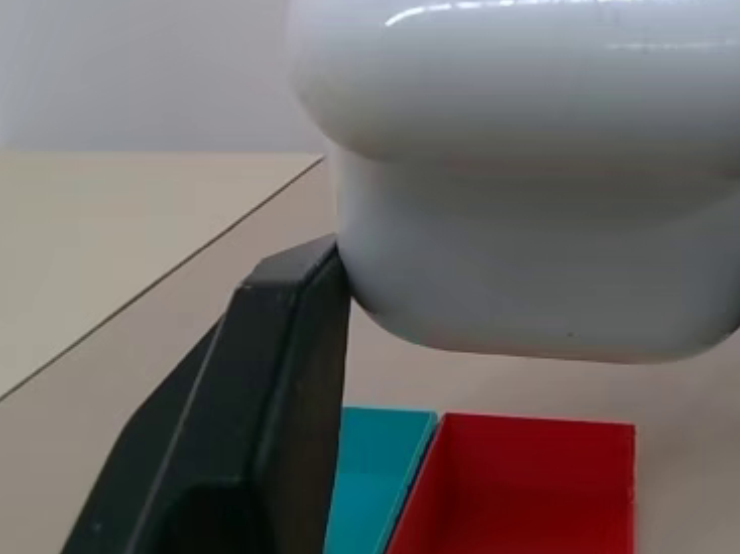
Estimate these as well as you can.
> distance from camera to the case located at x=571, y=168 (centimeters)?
7.1
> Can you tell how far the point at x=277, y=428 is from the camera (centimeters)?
6.7
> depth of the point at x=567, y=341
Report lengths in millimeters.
91
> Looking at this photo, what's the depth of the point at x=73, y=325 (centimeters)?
47.4
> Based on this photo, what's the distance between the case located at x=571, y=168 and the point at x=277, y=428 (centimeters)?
3.5
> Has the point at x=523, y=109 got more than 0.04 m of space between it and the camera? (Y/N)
Y
